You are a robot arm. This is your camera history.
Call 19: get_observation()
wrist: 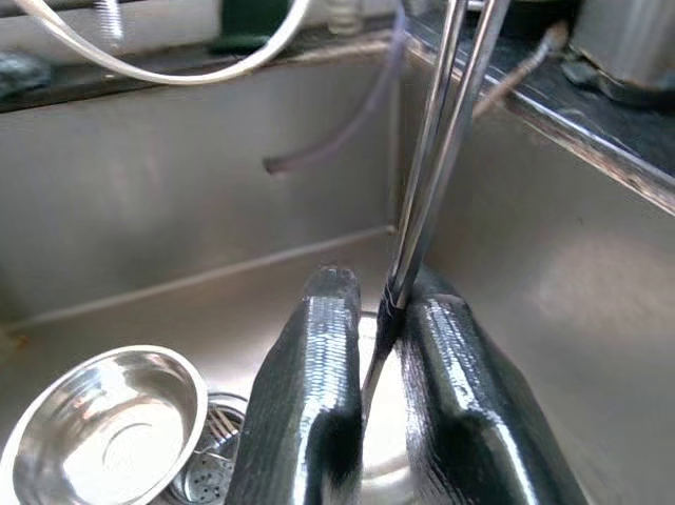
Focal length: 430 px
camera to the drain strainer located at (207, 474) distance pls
about 31.4 centimetres
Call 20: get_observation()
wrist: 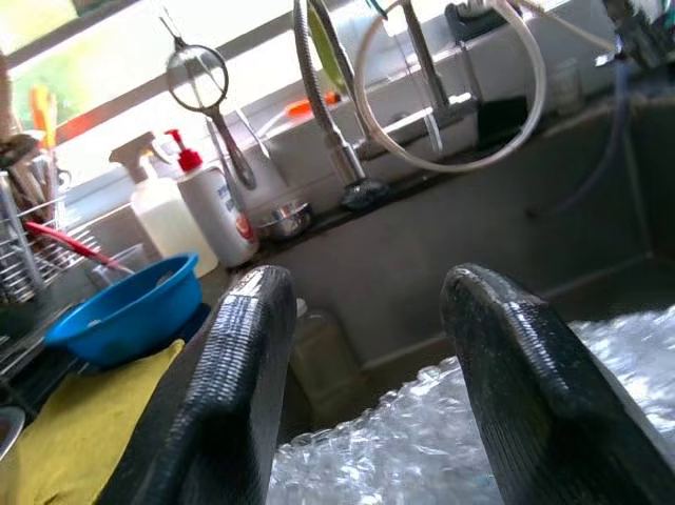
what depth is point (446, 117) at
about 52.5 centimetres
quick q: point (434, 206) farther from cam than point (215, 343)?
yes
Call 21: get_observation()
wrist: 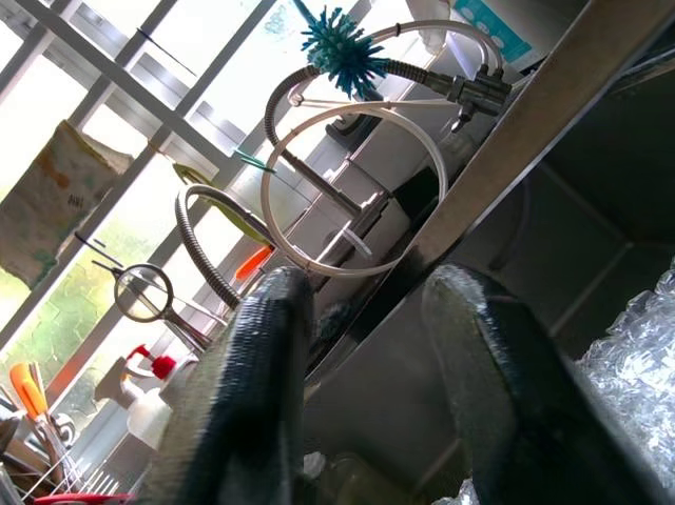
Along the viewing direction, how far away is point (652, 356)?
about 10.8 centimetres
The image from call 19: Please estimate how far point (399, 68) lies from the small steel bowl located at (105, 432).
about 40.5 centimetres
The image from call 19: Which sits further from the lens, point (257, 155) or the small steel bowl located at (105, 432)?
point (257, 155)
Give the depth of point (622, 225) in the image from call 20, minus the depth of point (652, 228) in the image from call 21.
9.0 centimetres
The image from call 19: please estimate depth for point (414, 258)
about 7.8 centimetres
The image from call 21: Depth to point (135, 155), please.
about 60.7 centimetres
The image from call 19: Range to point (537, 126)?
about 24.8 centimetres
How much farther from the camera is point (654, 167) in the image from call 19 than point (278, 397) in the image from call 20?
12.1 centimetres
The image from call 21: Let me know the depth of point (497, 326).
about 6.6 centimetres
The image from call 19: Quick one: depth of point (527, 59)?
about 29.9 centimetres
